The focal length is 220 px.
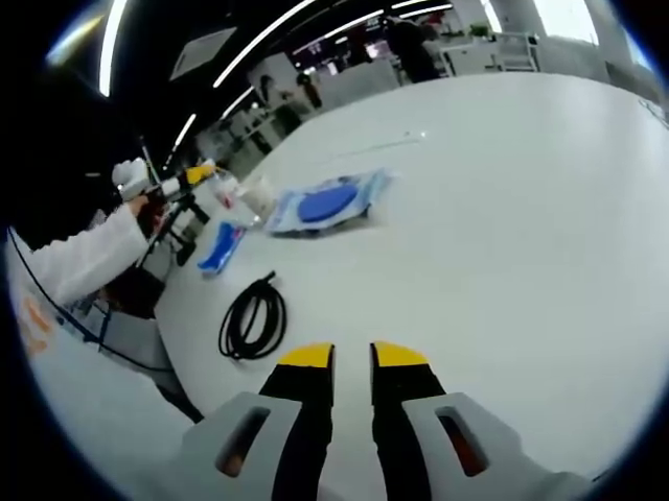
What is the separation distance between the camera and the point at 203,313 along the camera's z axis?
1.117 feet

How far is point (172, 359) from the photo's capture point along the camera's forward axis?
298mm

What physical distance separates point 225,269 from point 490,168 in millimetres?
490

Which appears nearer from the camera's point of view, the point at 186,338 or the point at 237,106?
the point at 186,338

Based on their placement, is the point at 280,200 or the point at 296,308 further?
the point at 280,200

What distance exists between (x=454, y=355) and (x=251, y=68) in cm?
517.9

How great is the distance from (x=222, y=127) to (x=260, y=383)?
5.354 m

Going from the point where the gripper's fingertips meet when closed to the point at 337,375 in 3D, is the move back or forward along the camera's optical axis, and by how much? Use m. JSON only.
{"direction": "forward", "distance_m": 0.042}

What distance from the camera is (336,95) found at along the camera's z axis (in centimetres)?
99.3

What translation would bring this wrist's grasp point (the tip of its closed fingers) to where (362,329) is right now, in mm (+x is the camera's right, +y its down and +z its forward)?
(4, 22, 63)

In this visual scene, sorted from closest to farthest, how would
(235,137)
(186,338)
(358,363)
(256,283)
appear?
1. (358,363)
2. (256,283)
3. (186,338)
4. (235,137)

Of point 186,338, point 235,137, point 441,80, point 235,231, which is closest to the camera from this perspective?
point 186,338

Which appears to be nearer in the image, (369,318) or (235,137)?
(369,318)

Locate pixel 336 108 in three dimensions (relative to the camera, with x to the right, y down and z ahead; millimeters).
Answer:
(-51, -750, 1045)

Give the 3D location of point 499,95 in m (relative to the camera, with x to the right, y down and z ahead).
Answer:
(0.394, -0.384, 0.364)

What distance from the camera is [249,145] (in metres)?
4.141

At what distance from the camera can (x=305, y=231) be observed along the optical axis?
33.4 centimetres

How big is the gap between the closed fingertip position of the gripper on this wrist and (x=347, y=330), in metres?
0.074

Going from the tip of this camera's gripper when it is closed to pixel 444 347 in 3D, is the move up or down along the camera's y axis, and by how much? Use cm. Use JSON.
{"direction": "down", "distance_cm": 2.3}

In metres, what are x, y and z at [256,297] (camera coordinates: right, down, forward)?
(-0.113, 0.068, 0.261)

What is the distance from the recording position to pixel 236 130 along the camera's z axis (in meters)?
3.989

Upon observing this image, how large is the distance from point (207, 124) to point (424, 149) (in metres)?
5.380

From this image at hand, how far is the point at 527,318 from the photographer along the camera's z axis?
0.121 metres

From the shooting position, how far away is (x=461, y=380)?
12.1 centimetres

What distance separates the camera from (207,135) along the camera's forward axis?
388.7cm

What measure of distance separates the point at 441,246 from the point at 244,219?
44.7 centimetres

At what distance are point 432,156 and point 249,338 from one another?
0.378 m
